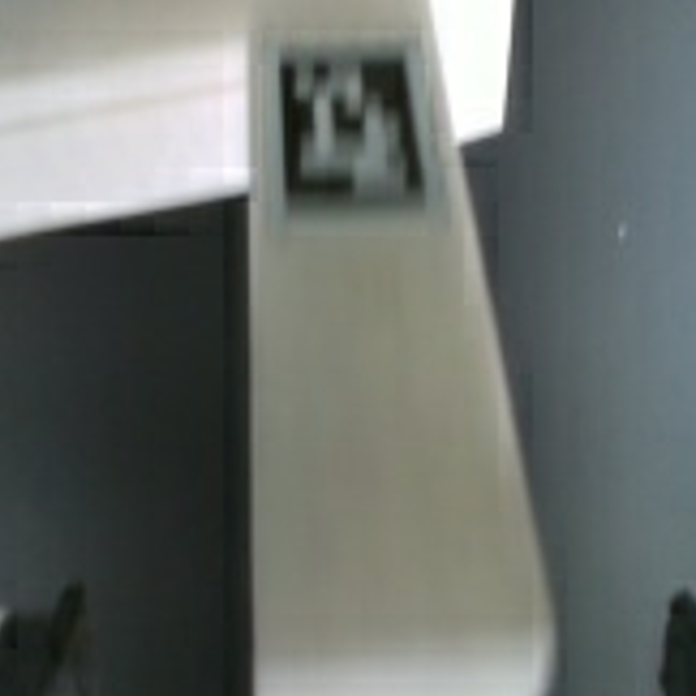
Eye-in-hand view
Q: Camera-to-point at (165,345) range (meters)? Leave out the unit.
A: 0.257
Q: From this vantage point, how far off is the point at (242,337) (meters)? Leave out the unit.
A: 0.258
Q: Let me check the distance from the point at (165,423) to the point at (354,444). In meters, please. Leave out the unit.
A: 0.212
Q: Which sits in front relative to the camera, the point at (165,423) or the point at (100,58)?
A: point at (100,58)
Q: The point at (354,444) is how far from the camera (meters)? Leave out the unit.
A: 0.079
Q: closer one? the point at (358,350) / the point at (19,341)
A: point at (358,350)
